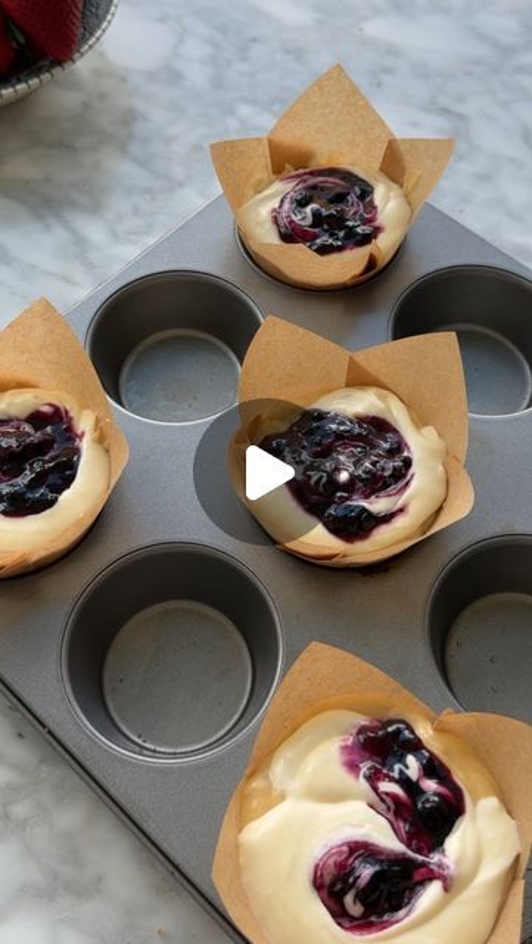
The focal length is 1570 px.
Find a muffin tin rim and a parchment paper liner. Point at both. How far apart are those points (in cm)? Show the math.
Muffin tin rim: at (184, 754), depth ≈ 49.8 cm
Parchment paper liner: at (338, 369), depth ≈ 52.0 cm
Gap in the image plane ≈ 13.3 cm
Depth gap = 52.0 - 49.8 = 2.2 cm
Straight-line distance = sqrt(gap in the image plane^2 + depth gap^2) = sqrt(13.3^2 + 2.2^2) = 13.5 cm
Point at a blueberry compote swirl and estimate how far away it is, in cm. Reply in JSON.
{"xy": [411, 819], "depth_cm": 44.4}
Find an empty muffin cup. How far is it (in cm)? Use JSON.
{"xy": [171, 652], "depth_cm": 52.0}
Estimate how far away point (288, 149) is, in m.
0.574
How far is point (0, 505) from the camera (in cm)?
49.1
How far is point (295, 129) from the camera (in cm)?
57.2
